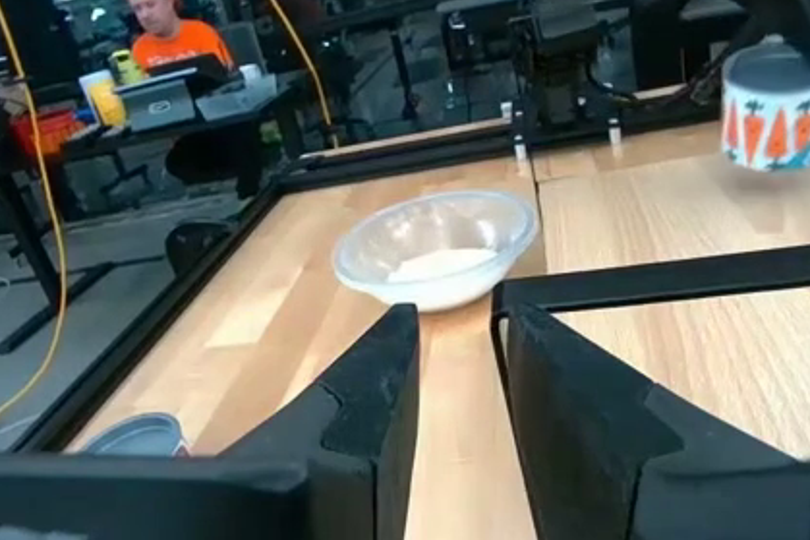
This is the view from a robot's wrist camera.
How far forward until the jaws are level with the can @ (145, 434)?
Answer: 19.9 cm.
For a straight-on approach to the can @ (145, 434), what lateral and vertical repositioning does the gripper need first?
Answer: Left: 15.9 cm / down: 18.5 cm.
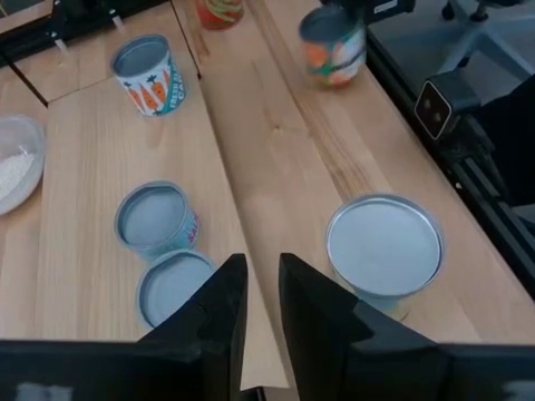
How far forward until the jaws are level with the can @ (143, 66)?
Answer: 29.1 cm.
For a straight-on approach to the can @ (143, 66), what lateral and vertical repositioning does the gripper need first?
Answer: Left: 9.6 cm / up: 6.3 cm.
